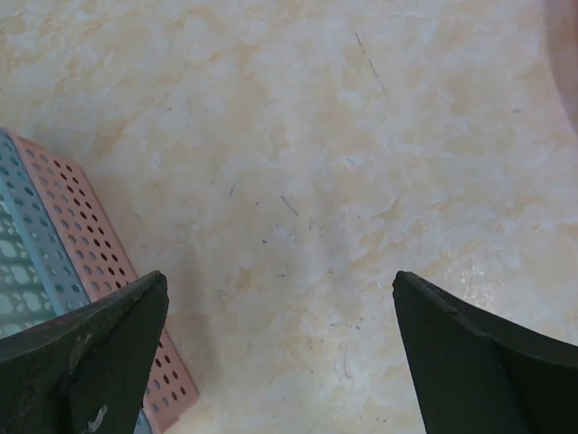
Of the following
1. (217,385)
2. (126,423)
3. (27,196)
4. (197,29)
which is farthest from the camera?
(197,29)

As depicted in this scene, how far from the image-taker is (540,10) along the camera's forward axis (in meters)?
0.32

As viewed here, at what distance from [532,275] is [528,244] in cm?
2.4

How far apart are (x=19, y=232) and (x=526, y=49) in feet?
1.35

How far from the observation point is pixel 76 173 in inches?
15.37

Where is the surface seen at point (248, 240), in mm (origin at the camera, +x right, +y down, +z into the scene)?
(-36, 21, 355)

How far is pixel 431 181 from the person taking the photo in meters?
0.33

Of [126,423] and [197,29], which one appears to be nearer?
[126,423]

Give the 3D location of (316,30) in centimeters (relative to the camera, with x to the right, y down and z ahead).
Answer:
(2.5, -17.3, 36.7)

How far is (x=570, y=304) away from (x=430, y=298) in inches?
9.80

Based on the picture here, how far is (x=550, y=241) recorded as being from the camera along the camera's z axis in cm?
29.9

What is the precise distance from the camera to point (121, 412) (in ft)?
0.35

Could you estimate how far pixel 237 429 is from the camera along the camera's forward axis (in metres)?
0.34

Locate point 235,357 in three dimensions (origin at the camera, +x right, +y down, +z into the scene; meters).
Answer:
(-0.047, 0.124, 0.344)

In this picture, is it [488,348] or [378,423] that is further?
[378,423]

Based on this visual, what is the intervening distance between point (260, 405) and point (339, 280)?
0.13 meters

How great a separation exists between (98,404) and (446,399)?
0.288 feet

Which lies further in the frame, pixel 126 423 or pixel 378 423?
pixel 378 423

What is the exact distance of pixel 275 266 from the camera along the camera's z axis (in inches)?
13.65

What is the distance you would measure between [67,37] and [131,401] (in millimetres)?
454

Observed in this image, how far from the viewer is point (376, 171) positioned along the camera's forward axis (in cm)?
33.7

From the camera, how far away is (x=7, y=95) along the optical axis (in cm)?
44.4

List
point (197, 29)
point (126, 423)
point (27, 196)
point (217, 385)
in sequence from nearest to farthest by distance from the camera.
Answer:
point (126, 423)
point (27, 196)
point (217, 385)
point (197, 29)
